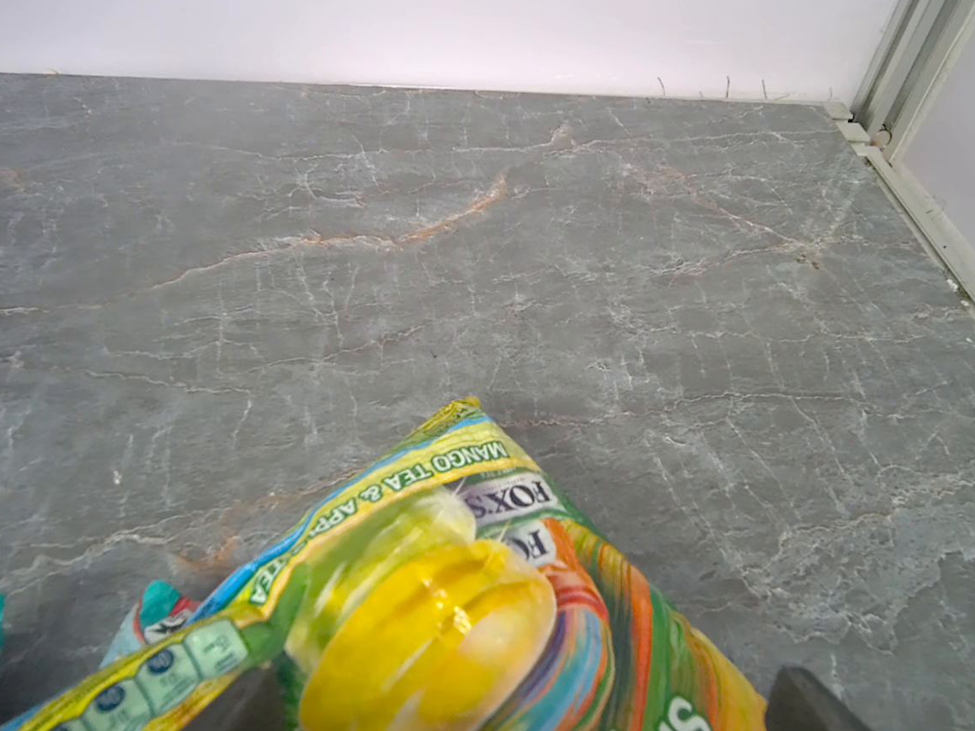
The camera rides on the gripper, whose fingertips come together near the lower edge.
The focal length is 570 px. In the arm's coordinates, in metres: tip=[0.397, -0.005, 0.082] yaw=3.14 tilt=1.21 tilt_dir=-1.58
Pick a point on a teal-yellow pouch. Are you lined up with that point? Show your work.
Teal-yellow pouch: pixel (474, 615)
Going straight down, the gripper lands at: (520, 723)
Error right in the image ≈ -0.008 m
Error up in the image ≈ 0.015 m
Image right, in the arm's axes = (cos(yaw), sin(yaw)) = (cos(3.14), sin(3.14)) = (-1.000, 0.002)
Image up, in the arm's axes = (-sin(yaw), cos(yaw)) = (-0.002, -1.000)
Move = error right × image right + error up × image up = -0.008 × (-1.000, 0.002) + 0.015 × (-0.002, -1.000) = (0.008, -0.015) m
New position = tip + move = (0.397, -0.005) + (0.008, -0.015) = (0.405, -0.020) m
Length of the move = √(0.008² + (-0.015)²) = 0.017 m
Lined up (within 0.02 m)? 0.017 < 0.02, so yes
